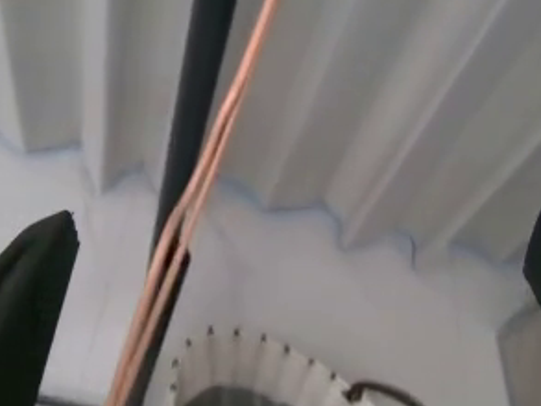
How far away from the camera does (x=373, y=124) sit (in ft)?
3.982

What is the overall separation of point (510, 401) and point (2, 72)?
1317 millimetres

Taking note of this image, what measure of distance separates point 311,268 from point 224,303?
23.8 cm

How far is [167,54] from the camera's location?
43.02 inches

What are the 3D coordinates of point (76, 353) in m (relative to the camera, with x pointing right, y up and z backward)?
(-0.380, -0.295, -1.130)

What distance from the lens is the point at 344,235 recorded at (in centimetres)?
144.5

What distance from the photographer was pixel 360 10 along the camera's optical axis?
978 millimetres

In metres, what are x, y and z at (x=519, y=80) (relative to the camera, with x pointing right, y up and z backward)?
(0.431, 0.211, -1.043)

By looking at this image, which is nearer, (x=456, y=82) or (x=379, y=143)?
(x=456, y=82)

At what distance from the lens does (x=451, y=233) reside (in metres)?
1.360

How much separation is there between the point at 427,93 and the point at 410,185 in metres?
0.256

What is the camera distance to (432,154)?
1.199 metres

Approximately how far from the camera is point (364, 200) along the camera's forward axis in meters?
1.356

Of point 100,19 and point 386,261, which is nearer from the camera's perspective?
point 100,19

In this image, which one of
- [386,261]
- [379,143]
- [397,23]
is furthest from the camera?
[386,261]

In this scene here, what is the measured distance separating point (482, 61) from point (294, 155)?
16.89 inches

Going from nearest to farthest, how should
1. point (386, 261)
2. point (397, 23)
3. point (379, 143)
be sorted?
point (397, 23), point (379, 143), point (386, 261)

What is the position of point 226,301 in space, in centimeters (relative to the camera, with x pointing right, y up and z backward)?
(-9.8, -21.8, -128.9)

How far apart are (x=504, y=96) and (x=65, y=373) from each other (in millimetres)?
962

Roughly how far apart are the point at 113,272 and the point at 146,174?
272mm

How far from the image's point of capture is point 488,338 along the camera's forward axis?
1.437 m

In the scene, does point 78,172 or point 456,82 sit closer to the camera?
point 456,82

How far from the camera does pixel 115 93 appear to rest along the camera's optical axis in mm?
1138
